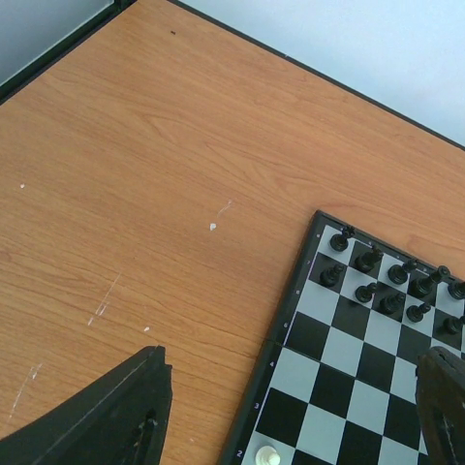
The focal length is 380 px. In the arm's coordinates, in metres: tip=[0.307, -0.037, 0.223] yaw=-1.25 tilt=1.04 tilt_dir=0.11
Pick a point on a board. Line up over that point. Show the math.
Board: pixel (329, 394)
Where the gripper would land: (196, 437)
Error right in the picture ≈ 0.095 m
Error up in the picture ≈ 0.031 m
Picture right, in the arm's axes = (cos(yaw), sin(yaw)) = (cos(-1.25), sin(-1.25)) = (0.315, -0.949)
Picture up, in the arm's axes = (-sin(yaw), cos(yaw)) = (0.949, 0.315)
Move = error right × picture right + error up × picture up = 0.095 × (0.315, -0.949) + 0.031 × (0.949, 0.315) = (0.059, -0.080) m
New position = tip + move = (0.307, -0.037) + (0.059, -0.080) = (0.366, -0.117) m
Distance to move = √(0.059² + (-0.080)²) = 0.099 m
Lined up to begin with (within 0.02 m)? 0.099 ≥ 0.02, so no
